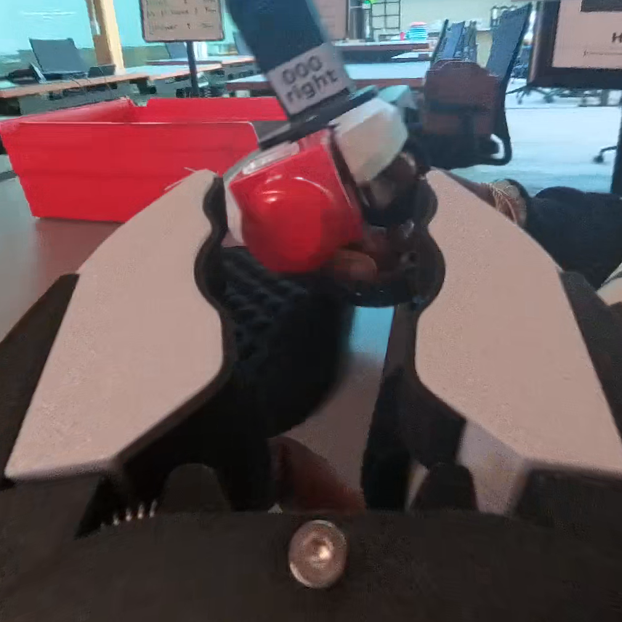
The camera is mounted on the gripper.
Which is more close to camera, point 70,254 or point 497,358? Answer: In the comparison between point 70,254 and point 497,358, the closer to the camera is point 497,358.
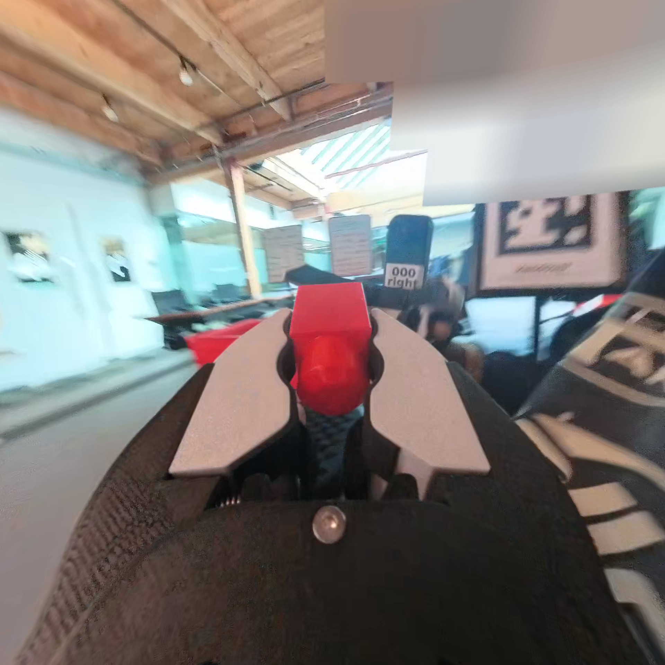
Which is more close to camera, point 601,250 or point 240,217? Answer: In the comparison between point 601,250 and point 240,217, the closer to the camera is point 601,250.
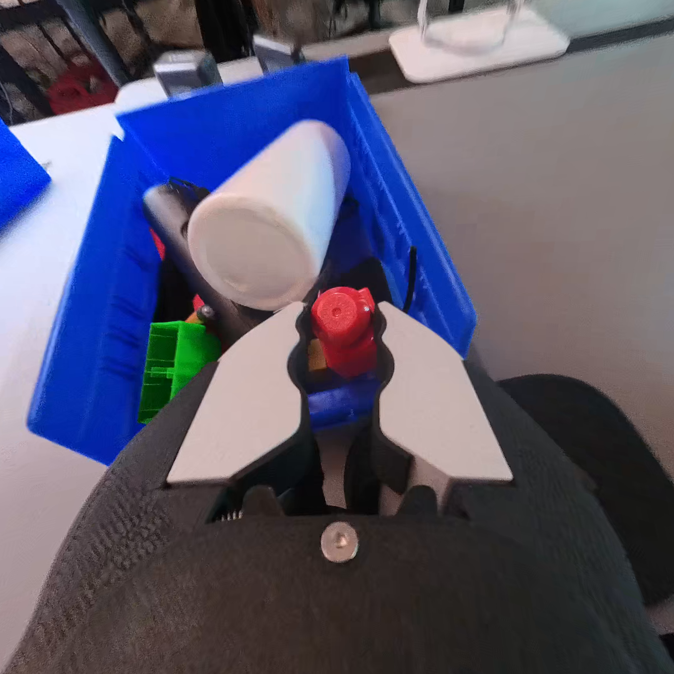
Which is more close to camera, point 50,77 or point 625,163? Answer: In the comparison between point 50,77 and point 625,163, the closer to the camera is point 625,163.
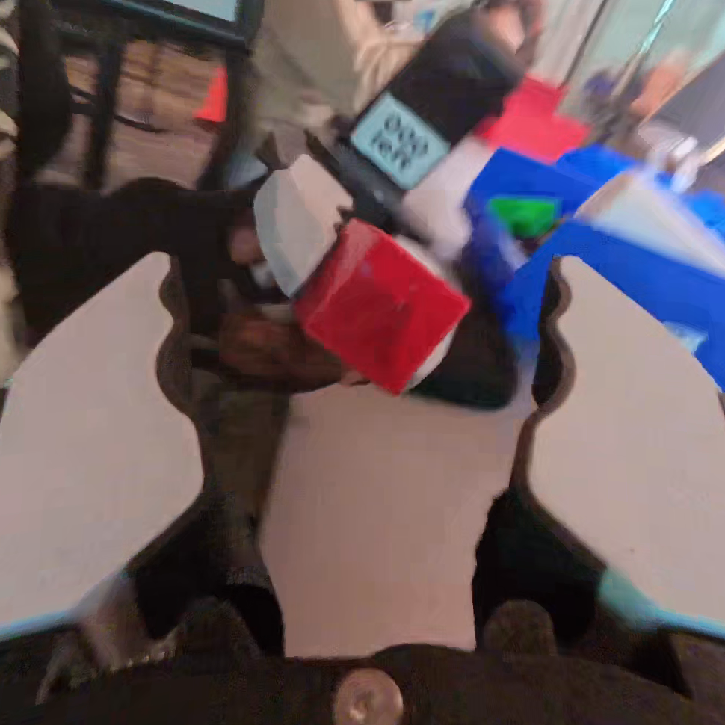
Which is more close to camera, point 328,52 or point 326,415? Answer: In the comparison between point 328,52 and point 326,415, the closer to the camera is point 326,415.
